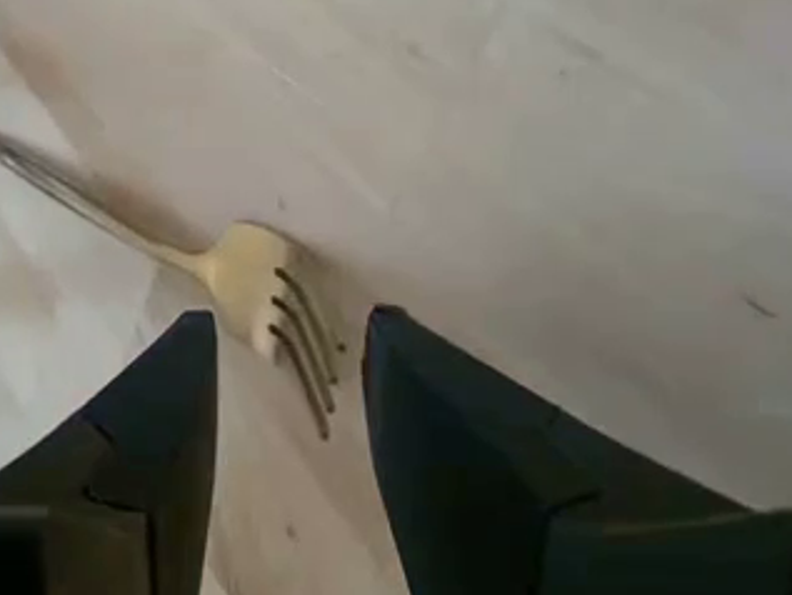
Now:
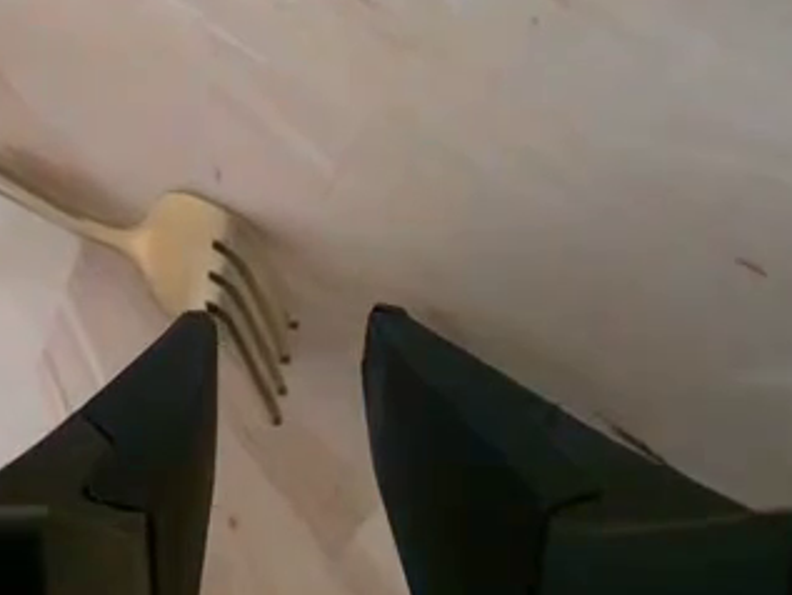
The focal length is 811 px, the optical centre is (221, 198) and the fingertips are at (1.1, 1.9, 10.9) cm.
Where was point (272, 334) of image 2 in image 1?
[324, 356]
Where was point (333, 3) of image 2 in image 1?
[385, 53]
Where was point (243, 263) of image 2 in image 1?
[301, 289]
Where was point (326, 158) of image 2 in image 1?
[380, 197]
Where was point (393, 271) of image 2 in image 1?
[434, 299]
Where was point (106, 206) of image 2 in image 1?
[181, 233]
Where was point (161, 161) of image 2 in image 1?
[231, 193]
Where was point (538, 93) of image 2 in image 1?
[566, 140]
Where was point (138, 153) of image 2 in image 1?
[212, 185]
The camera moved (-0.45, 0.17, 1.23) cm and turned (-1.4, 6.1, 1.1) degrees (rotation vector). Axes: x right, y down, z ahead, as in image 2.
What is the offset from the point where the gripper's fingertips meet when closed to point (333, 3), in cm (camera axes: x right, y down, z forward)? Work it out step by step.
Match in image 1: (385, 53)
Lens distortion: small
Without the rotation = (385, 53) rotated by (1.4, -6.1, -1.1) degrees = (294, 33)
Disparity in x = 294 - 333 = -39 px
Pixels from centre = 294 - 221 = 73 px
Depth = (focal length · move right - pixels from centre · move ahead) / disparity = (811 · (-0.45) - 73 · 1.23) / (-39) = (-364.95 - 89.79) / (-39) = -454.74 / (-39) = 11.7 cm
Right of the camera = (x - centre x) · depth / focal length = (333 - 221) · 11.7 / 811 = 1.6 cm
Down from the camera = (y - centre y) · depth / focal length = (3 - 198) · 11.7 / 811 = -2.8 cm
From the fingertips = (right, down, depth) - fingertips = (1.6, -2.8, 11.7) - (1.1, 1.9, 10.9) = (0.5, -4.7, 0.8) cm
Between the fingers? no
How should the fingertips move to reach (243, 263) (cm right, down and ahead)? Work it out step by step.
Match in image 1: (301, 289)
Lens distortion: small
Without the rotation = (301, 289) rotated by (1.4, -6.1, -1.1) degrees = (216, 268)
Disparity in x = 216 - 243 = -27 px
Pixels from centre = 216 - 221 = -5 px
Depth = (focal length · move right - pixels from centre · move ahead) / disparity = (811 · (-0.45) - (-5) · 1.23) / (-27) = (-364.95 - (-6.15)) / (-27) = -358.8 / (-27) = 13.3 cm
Right of the camera = (x - centre x) · depth / focal length = (243 - 221) · 13.3 / 811 = 0.4 cm
Down from the camera = (y - centre y) · depth / focal length = (263 - 198) · 13.3 / 811 = 1.1 cm
From the fingertips = (right, down, depth) - fingertips = (0.4, 1.1, 13.3) - (1.1, 1.9, 10.9) = (-0.7, -0.8, 2.4) cm
Between the fingers? no
